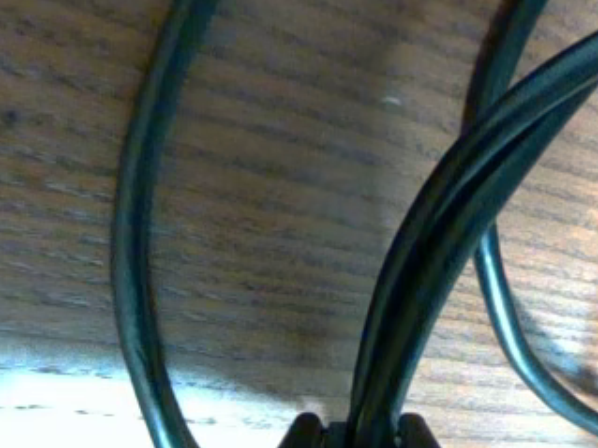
**Question:** Which has the larger depth value, pixel (360,225) or pixel (430,413)?
**Answer:** pixel (430,413)

**Question:** Q: distance between pixel (184,312) and pixel (347,205)?
**Answer:** 0.028 m

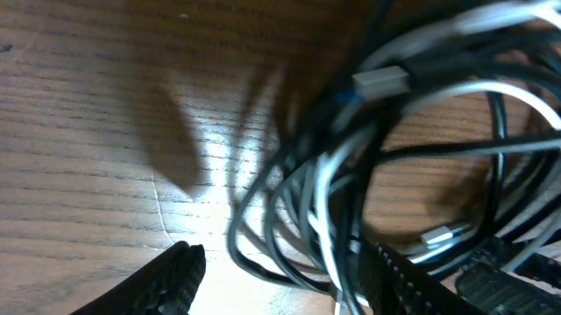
**Question:** Q: distance between pixel (315,153) and pixel (258,183)?
**Answer:** 0.026 m

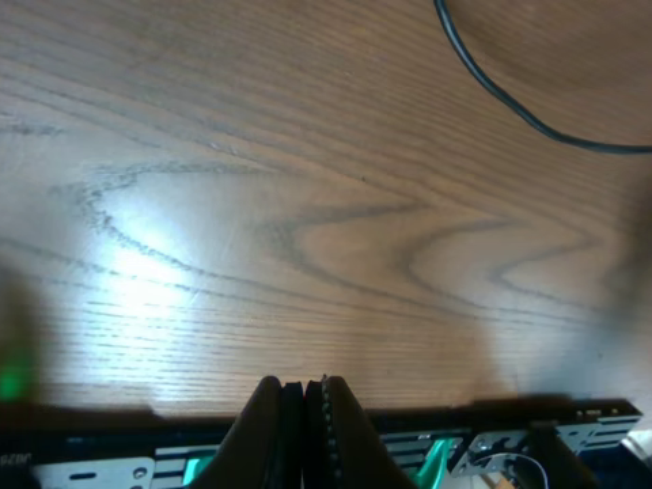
**Question:** Q: distance between pixel (83,284) and pixel (376,30)?
**Answer:** 0.212 m

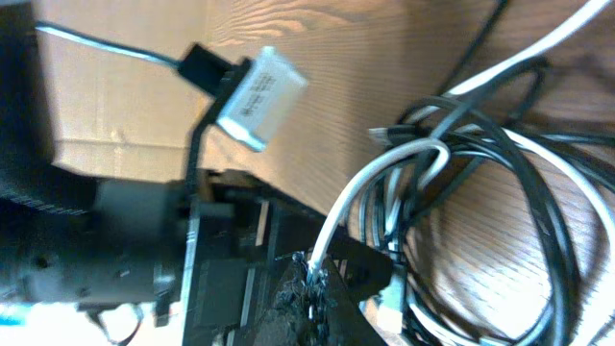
**Question:** Q: distance between pixel (528,35) and pixel (469,209)?
**Answer:** 0.085 m

